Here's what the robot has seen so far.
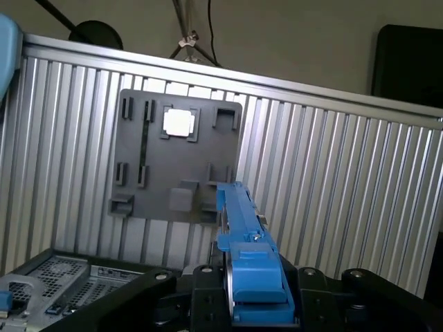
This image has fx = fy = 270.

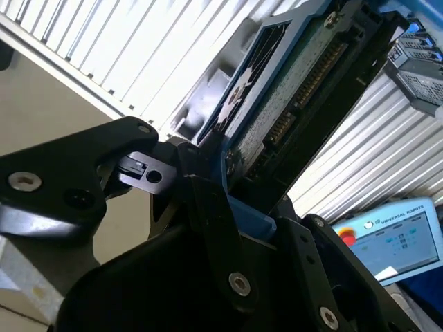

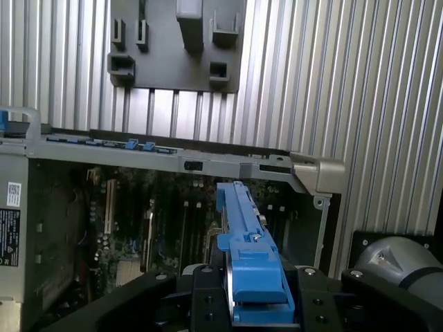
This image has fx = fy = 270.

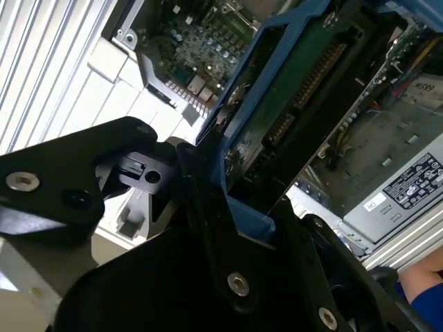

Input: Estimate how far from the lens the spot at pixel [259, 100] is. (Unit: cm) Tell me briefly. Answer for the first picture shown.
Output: Approximately 47.5 centimetres.
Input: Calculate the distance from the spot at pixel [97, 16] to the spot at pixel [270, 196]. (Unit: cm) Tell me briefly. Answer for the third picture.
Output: Roughly 40.2 centimetres in a straight line.
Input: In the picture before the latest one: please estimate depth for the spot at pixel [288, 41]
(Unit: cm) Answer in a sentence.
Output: It's 44.9 centimetres away.
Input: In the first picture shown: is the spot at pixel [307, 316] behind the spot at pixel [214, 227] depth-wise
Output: no
